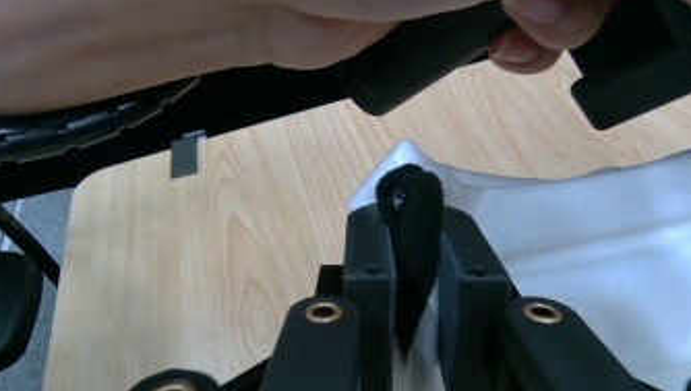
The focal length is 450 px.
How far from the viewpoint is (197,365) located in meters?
0.252

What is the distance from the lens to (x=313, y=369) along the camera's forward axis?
0.057 m

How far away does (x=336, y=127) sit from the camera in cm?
37.7

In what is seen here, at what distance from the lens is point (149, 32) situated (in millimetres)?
97

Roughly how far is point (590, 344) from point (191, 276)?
10.69 inches

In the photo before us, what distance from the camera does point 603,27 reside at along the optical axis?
0.376 feet

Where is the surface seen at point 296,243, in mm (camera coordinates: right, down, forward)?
(-32, 32, 301)

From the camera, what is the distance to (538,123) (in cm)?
34.8

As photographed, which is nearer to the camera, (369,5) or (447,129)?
(369,5)

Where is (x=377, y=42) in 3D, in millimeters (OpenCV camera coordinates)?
(9, -43, 127)

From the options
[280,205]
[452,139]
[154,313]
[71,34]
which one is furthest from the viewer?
[452,139]

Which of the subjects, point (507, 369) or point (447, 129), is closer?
point (507, 369)

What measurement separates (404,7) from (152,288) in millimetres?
266

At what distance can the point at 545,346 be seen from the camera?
61mm

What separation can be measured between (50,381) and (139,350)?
5.1 cm

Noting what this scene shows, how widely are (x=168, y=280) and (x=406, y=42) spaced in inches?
9.29

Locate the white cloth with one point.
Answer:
(652, 243)

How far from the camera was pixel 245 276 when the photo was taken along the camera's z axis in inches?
11.35
